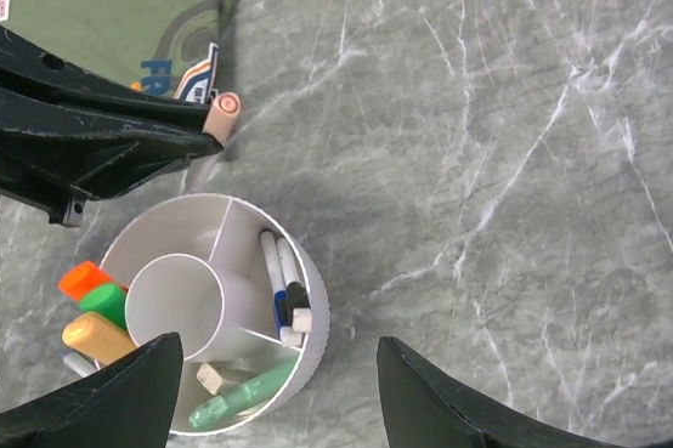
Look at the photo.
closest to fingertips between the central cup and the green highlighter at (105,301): The green highlighter.
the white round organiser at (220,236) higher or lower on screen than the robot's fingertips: Higher.
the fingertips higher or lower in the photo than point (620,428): Higher.
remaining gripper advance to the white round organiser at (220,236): 0.14 meters.
